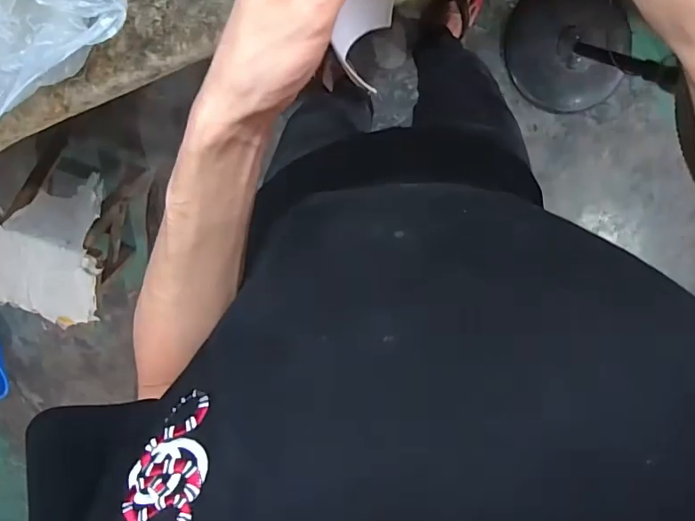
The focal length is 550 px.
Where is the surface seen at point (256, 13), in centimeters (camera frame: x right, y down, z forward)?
(-4.6, -11.5, 23.9)

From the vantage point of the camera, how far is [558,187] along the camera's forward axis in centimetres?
153.4

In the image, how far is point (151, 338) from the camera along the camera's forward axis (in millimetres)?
379

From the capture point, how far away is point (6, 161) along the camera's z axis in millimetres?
1384

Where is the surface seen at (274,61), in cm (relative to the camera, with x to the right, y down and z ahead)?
(-3.7, -9.3, 24.8)

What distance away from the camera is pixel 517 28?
4.296ft

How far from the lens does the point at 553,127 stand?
1446 mm

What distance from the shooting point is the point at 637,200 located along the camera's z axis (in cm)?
161.2

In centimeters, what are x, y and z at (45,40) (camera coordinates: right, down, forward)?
(-35.7, -23.2, 52.3)

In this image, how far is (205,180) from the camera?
0.30 metres

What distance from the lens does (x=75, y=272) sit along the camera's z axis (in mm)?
1079

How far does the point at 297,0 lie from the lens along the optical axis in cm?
23.3
